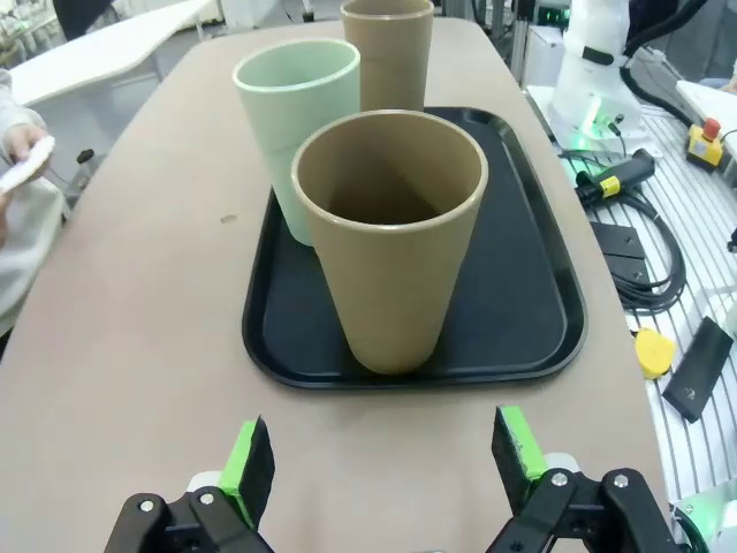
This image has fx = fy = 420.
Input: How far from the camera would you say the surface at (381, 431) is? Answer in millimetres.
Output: 264 mm.
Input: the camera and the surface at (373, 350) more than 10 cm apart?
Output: Yes.
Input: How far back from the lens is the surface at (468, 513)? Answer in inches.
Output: 8.9 in.
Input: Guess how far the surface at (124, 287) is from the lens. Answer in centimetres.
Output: 35.2 cm.
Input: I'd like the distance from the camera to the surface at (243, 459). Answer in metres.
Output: 0.107 m.
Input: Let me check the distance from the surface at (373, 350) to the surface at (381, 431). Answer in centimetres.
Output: 5.8 cm.
